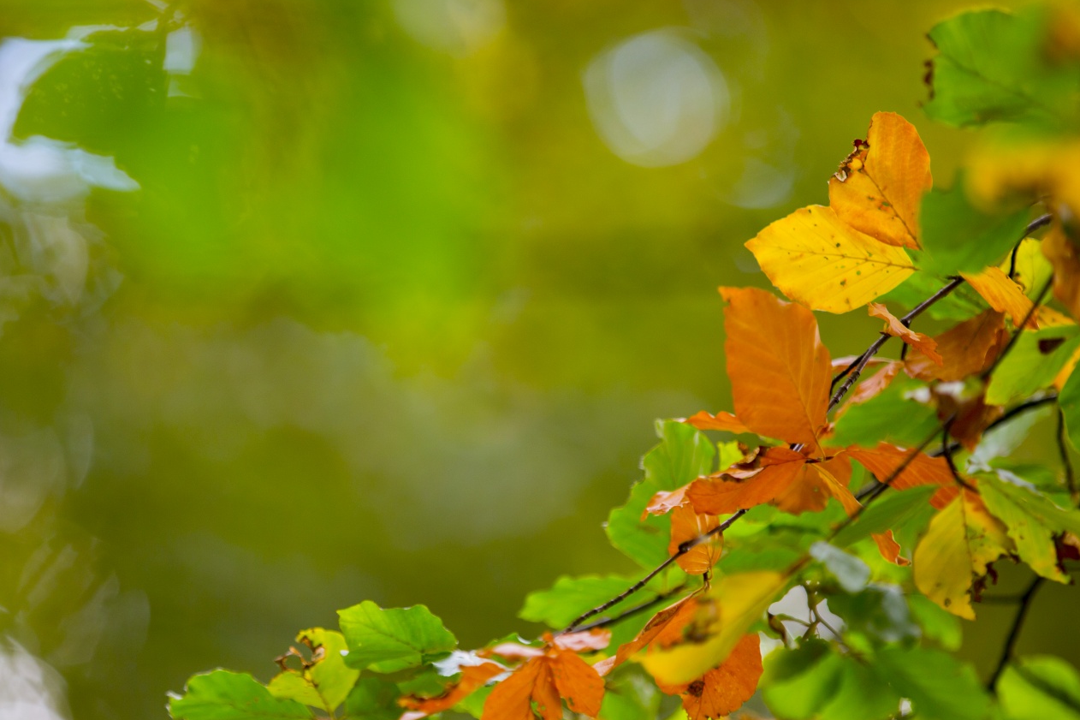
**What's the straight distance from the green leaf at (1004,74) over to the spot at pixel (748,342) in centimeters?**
Just about 11.5 centimetres.

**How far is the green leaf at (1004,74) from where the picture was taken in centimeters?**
About 30.1 centimetres from the camera.

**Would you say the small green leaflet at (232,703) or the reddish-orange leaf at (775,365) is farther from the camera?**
The small green leaflet sits farther back.

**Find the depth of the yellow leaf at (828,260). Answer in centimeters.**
Roughly 40.4 centimetres from the viewpoint.

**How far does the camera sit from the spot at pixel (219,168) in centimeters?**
Its depth is about 32.6 centimetres.

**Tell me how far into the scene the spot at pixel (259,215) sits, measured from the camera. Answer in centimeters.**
I'd estimate 34.8 centimetres.

